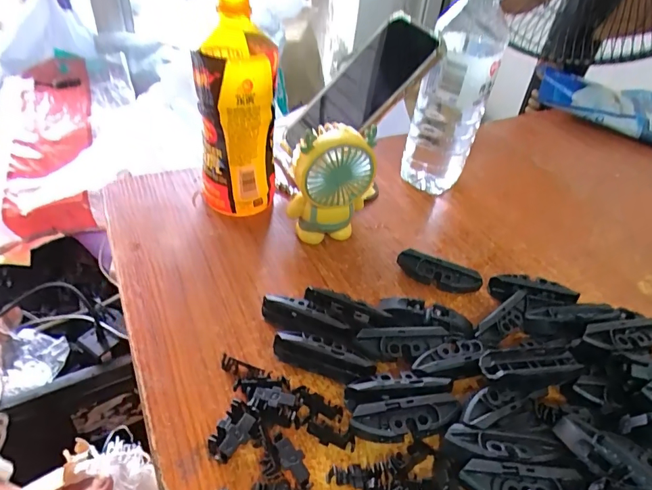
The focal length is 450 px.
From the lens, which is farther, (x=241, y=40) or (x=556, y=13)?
(x=556, y=13)

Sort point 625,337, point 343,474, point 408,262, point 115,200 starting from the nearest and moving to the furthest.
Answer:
point 343,474, point 625,337, point 408,262, point 115,200

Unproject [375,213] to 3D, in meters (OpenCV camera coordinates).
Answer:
(0.051, -0.032, 0.457)

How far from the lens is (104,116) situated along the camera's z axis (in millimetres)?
921

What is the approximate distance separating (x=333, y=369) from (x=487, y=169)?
1.103 feet

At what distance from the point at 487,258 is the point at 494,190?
0.11 metres

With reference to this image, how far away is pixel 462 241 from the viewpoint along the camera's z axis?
0.45 metres

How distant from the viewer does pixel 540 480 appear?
0.835 ft

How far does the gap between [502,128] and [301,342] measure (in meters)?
0.51

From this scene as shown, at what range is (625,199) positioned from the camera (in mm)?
526

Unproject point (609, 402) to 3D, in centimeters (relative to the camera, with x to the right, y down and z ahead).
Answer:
(19.1, 10.6, 30.1)

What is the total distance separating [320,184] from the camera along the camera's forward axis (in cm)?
36.9

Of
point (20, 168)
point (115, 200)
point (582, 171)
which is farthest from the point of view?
point (20, 168)

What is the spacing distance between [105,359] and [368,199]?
0.44 meters

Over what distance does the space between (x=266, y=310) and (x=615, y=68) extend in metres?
0.76

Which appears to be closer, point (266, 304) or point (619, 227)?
point (266, 304)

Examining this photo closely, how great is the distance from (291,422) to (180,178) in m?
0.29

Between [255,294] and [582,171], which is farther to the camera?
[582,171]

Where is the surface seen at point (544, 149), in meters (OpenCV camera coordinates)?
(0.305, -0.134, 0.622)

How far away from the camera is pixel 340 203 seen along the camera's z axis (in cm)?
39.2

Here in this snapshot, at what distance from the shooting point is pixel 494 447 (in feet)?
0.86

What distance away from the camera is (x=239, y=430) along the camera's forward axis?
268 millimetres

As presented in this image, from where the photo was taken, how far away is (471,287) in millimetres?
379
